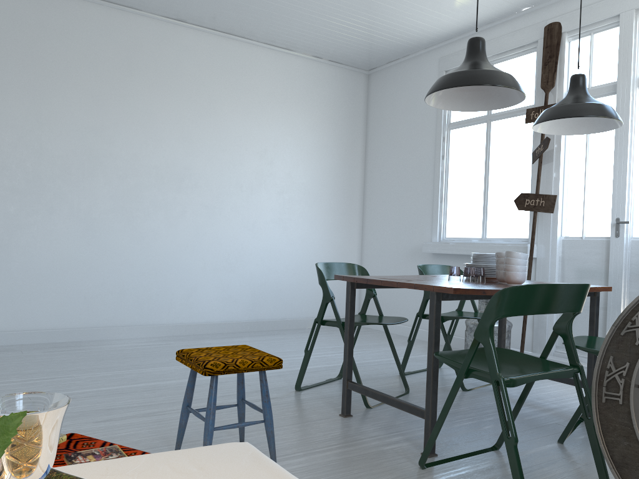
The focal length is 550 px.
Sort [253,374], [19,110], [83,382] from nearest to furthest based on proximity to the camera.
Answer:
[83,382]
[253,374]
[19,110]

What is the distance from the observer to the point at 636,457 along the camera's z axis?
229cm

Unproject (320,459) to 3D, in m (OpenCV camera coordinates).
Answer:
(0.00, 1.10, 2.89)

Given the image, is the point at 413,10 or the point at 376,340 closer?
the point at 413,10

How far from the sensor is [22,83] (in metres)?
5.58

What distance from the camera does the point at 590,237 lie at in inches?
205

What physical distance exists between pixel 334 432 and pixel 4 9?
17.1ft

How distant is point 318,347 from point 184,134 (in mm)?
2933

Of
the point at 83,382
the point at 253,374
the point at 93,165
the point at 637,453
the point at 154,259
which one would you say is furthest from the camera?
the point at 154,259

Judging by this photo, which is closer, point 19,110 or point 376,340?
point 19,110

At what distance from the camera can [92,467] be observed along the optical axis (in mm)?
953

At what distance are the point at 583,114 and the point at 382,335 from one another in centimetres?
388

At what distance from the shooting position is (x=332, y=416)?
3640mm

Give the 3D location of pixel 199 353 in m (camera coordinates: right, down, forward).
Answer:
(-0.60, 0.52, 2.74)

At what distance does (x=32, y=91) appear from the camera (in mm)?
5633

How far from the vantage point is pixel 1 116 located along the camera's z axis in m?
5.49

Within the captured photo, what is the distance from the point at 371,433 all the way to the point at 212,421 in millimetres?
1150

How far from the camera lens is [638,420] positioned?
7.61 feet

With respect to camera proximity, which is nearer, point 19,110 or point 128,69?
point 19,110

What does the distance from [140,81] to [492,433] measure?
5.16 meters

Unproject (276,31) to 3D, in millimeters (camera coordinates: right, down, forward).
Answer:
(-513, -2617, 6636)

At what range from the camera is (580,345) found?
10.9 feet

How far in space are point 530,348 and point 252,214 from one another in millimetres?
3618
